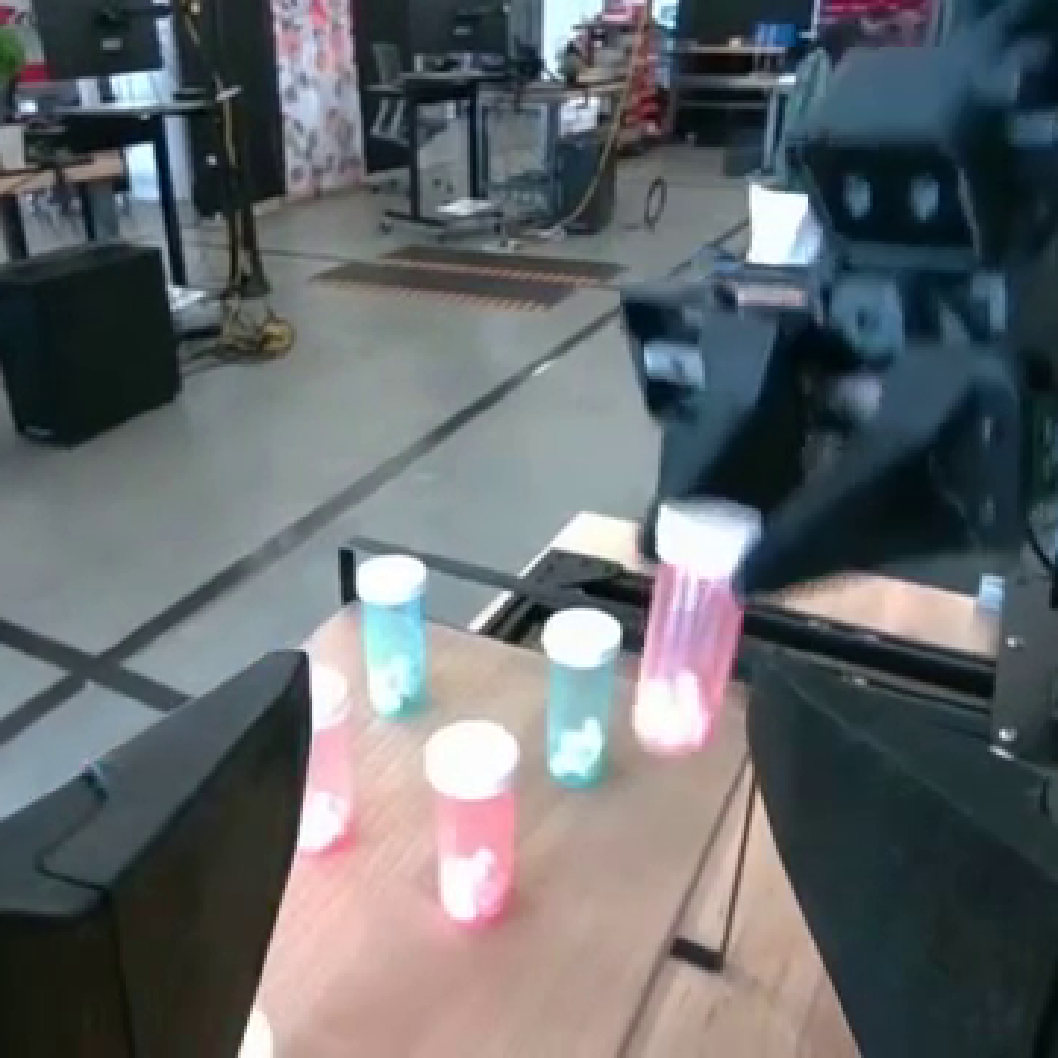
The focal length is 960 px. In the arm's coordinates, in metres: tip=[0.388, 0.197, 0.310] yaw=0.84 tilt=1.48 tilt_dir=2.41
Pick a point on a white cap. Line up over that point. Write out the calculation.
White cap: pixel (471, 750)
Where the gripper would land: below the image
Offset right in the image ≈ -0.011 m
Offset up in the image ≈ 0.131 m
Image right, in the arm's axes = (cos(yaw), sin(yaw)) = (cos(0.84), sin(0.84)) = (0.667, 0.745)
Image up, in the arm's axes = (-sin(yaw), cos(yaw)) = (-0.745, 0.667)
Move = offset right × image right + offset up × image up = -0.011 × (0.667, 0.745) + 0.131 × (-0.745, 0.667) = (-0.105, 0.079) m
Goal = tip + move = (0.388, 0.197) + (-0.105, 0.079) = (0.283, 0.276) m
Distance to move = √((-0.105)² + 0.079²) = 0.131 m
Lined up before moving (within 0.02 m)? 0.131 ≥ 0.02, so no
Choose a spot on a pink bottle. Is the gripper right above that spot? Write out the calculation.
Pink bottle: pixel (706, 527)
Where the gripper would land: below the image
Offset right in the image ≈ 0.048 m
Offset up in the image ≈ 0.118 m
Image right, in the arm's axes = (cos(yaw), sin(yaw)) = (cos(0.84), sin(0.84)) = (0.667, 0.745)
Image up, in the arm's axes = (-sin(yaw), cos(yaw)) = (-0.745, 0.667)
Move = offset right × image right + offset up × image up = 0.048 × (0.667, 0.745) + 0.118 × (-0.745, 0.667) = (-0.056, 0.114) m
Goal = tip + move = (0.388, 0.197) + (-0.056, 0.114) = (0.332, 0.311) m
Distance to move = √((-0.056)² + 0.114²) = 0.127 m
Lined up (within 0.02 m)? 0.127 ≥ 0.02, so no
